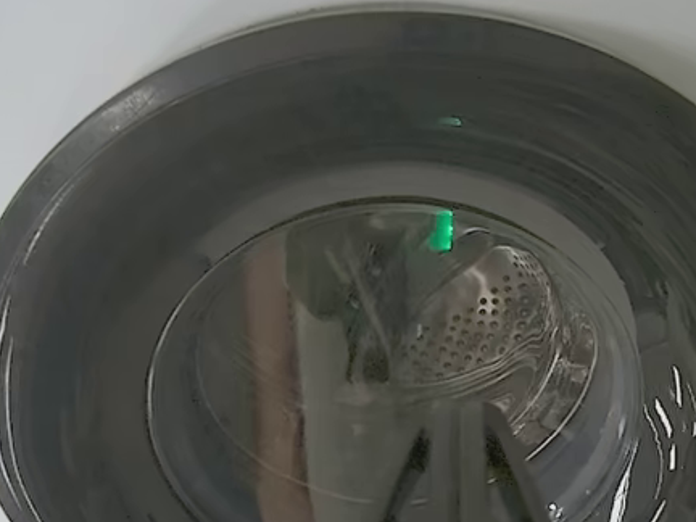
| foreground pick, point (435, 297) vs point (158, 103) | Point (158, 103). |
| point (413, 268) depth (from camera) | 47.0 cm. |
| measured distance point (435, 297) to point (546, 302) | 6.7 cm. |
| viewer distance to point (546, 302) | 47.0 cm. |
